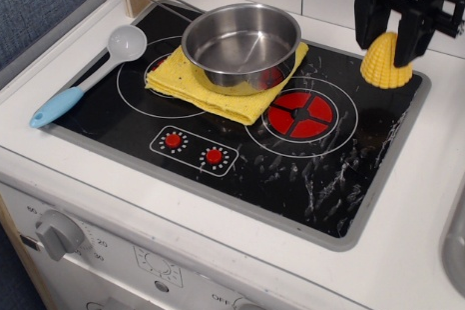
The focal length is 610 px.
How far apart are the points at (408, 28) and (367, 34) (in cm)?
4.3
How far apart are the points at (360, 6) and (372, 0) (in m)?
0.011
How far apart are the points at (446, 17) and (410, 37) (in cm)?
2.7
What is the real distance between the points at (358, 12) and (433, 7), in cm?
5.8
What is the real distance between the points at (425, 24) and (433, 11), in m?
0.010
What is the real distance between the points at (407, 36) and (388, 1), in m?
0.031
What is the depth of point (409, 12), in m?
0.412
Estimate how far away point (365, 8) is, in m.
0.440
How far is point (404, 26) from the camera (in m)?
0.420
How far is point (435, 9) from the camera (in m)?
0.413
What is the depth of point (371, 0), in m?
0.437
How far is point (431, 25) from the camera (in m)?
0.415
